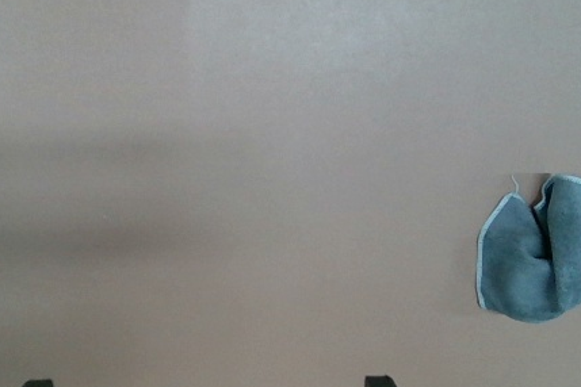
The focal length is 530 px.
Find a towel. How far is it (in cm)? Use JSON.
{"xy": [534, 278], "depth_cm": 59.7}
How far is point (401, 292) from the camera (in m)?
0.62
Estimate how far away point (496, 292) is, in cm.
62.3
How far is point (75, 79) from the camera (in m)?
0.55
